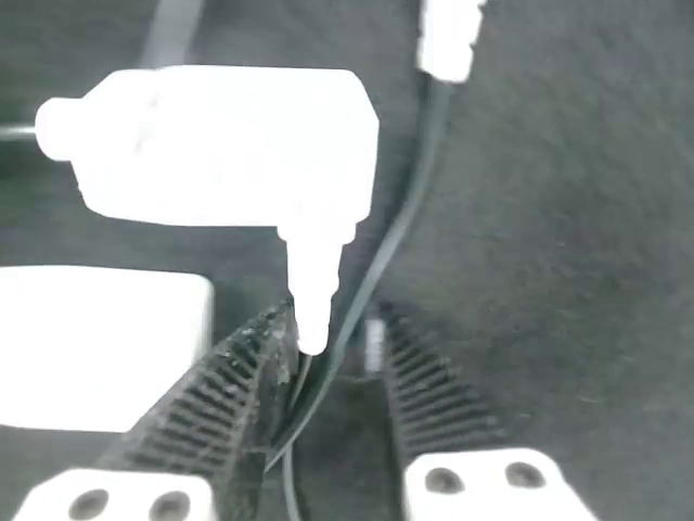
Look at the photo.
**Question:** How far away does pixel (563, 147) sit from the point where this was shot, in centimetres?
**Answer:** The depth is 11.7 centimetres.

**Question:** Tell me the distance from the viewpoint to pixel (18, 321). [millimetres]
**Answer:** It's roughly 108 millimetres from the lens.

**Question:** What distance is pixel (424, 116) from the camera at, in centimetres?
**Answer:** Roughly 11.0 centimetres.

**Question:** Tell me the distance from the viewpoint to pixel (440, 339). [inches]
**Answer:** Estimated at 5.0 inches.

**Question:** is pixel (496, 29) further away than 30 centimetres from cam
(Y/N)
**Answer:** N

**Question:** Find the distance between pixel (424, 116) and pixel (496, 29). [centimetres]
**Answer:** About 2.4 centimetres, straight-line.

